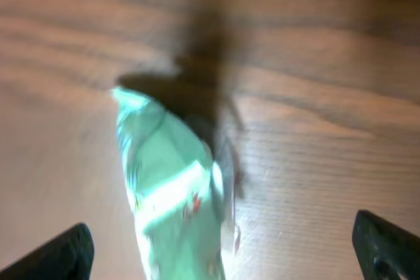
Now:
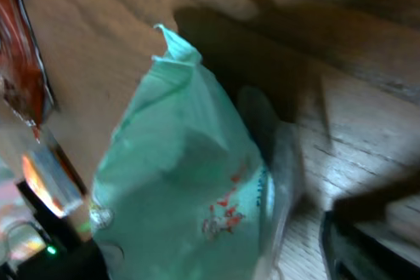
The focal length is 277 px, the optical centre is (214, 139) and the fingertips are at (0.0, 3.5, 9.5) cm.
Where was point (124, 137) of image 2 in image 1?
[142, 161]
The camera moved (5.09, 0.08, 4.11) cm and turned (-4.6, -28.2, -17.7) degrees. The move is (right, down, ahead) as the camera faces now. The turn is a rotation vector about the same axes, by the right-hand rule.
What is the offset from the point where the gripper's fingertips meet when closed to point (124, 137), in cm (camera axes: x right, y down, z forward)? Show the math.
In image 1: (142, 161)
Lens distortion: small
With the camera's turn undone = (142, 161) rotated by (4.6, 28.2, 17.7) degrees = (279, 137)
Parallax in x = 279 - 124 = 155 px
Pixels from centre = 279 - 214 = 65 px
Depth = (focal length * move right - pixels from centre * move ahead) / parallax = (277 * 5.09 - 65 * 4.11) / 155 = (1409.93 - 267.15) / 155 = 1142.78 / 155 = 7.4 cm
Right of the camera = (x - centre x) * depth / focal length = (124 - 214) * 7.4 / 277 = -2.4 cm
Down from the camera = (y - centre y) * depth / focal length = (137 - 139) * 7.4 / 277 = -0.1 cm
From the fingertips = (right, down, depth) - fingertips = (-2.4, -0.1, 7.4) - (0.0, 3.5, 9.5) = (-2.4, -3.6, -2.1) cm
Would the fingertips close on that exact spot? no
